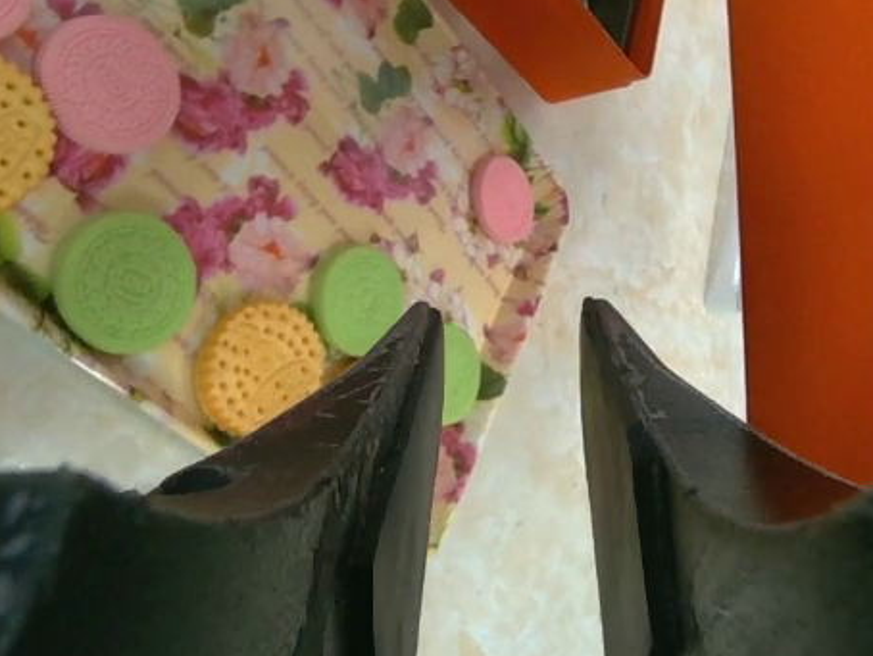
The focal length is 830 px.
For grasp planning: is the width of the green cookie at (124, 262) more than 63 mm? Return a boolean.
False

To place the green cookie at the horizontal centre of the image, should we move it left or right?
Right.

